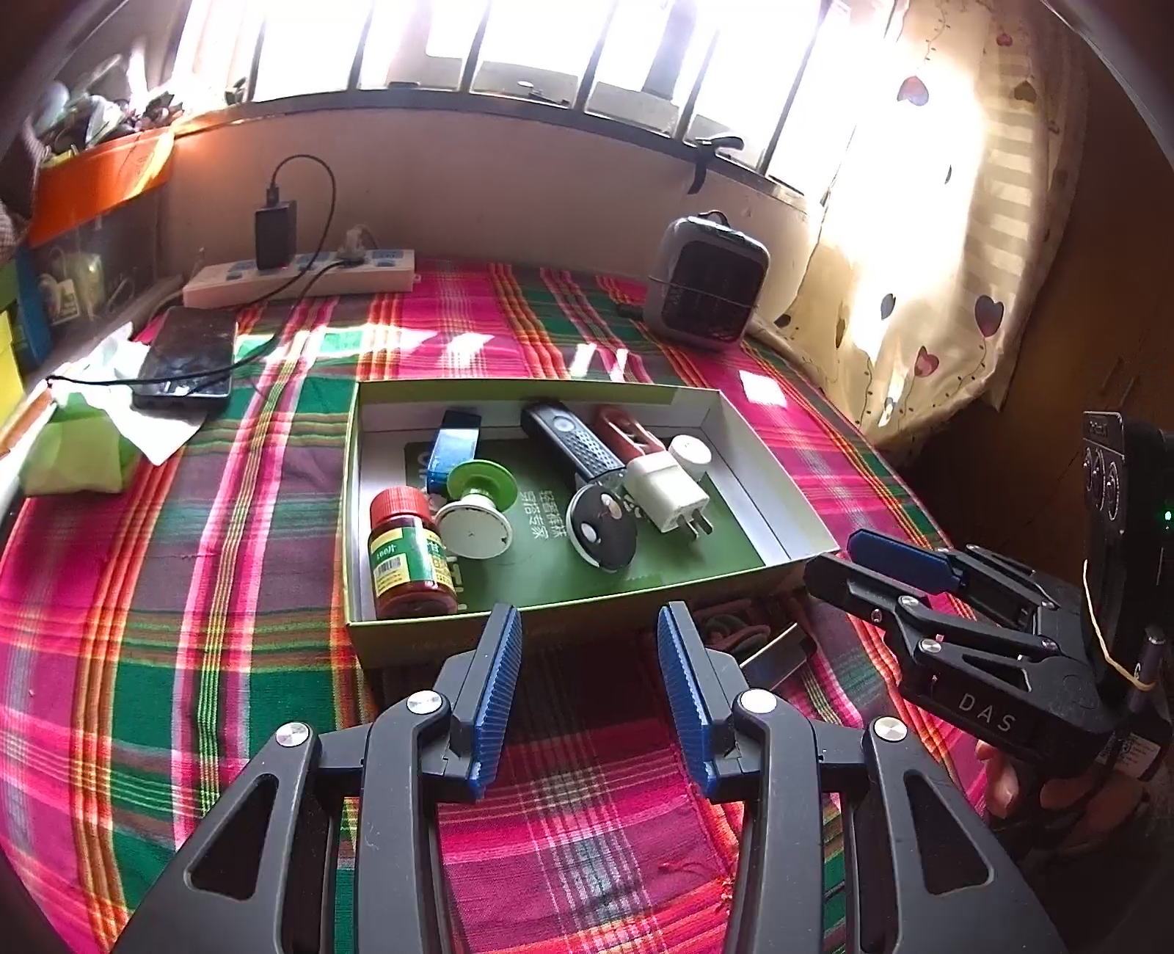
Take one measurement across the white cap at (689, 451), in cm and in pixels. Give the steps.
Physical size ≈ 2.8 cm
Edges: (675, 437), (707, 468)
Apparent size = sqrt((707 - 675)^2 + (468 - 437)^2) = 45 px
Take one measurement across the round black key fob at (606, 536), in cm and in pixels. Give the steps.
Physical size ≈ 4.2 cm
Edges: (576, 493), (627, 565)
Apparent size = sqrt((627 - 576)^2 + (565 - 493)^2) = 88 px
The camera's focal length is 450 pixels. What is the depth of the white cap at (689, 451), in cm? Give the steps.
Distance = focal length * physical size / apparent size = 450 * 2.8 / 45 = 28.0 cm
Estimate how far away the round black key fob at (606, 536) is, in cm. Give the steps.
Distance = focal length * physical size / apparent size = 450 * 4.2 / 88 = 21.5 cm
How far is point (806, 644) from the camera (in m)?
0.204
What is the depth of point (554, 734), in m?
0.156
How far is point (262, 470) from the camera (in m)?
0.200
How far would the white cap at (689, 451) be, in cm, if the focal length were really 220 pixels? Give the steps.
Distance = focal length * physical size / apparent size = 220 * 2.8 / 45 = 13.7 cm
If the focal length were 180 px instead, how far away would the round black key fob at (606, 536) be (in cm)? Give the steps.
Distance = focal length * physical size / apparent size = 180 * 4.2 / 88 = 8.6 cm
